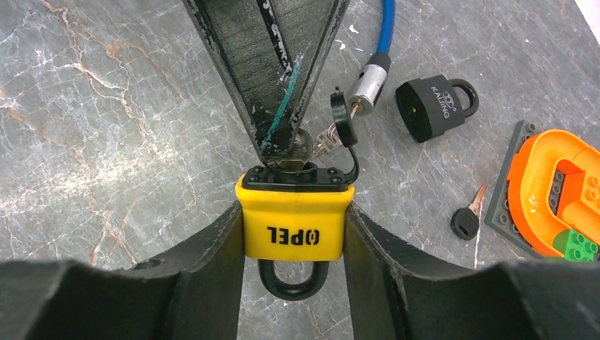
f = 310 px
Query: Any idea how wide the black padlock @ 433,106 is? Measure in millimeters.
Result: Approximately 51mm.
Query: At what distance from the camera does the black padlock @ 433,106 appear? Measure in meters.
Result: It's about 0.271m away.
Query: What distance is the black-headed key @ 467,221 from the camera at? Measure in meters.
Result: Close to 0.282m.
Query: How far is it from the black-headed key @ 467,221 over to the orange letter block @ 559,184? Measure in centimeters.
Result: Close to 12.4cm.
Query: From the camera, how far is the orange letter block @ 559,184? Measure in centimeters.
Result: Its depth is about 31.5cm.
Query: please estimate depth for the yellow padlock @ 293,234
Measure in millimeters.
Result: I'd estimate 127mm.
